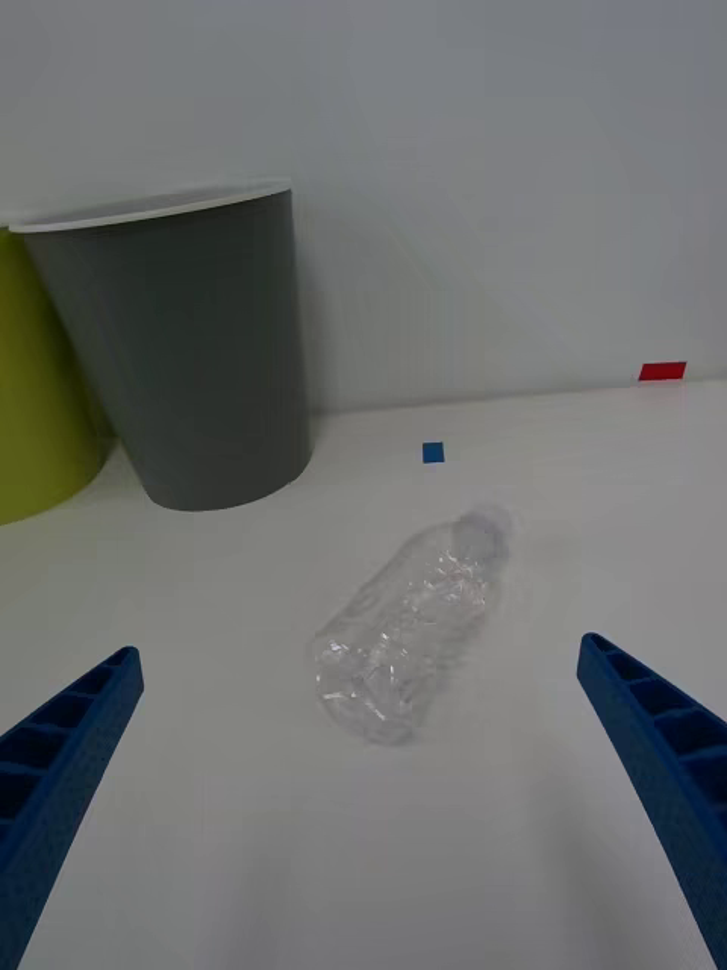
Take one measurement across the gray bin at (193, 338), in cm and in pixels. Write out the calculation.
Physical span ≈ 27.8 cm
Edges: (149, 198), (191, 509)
Span in pixels = √((191 - 149)² + (509 - 198)²) = 314 px
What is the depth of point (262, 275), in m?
0.415
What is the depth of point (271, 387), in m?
0.462
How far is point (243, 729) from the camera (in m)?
0.305
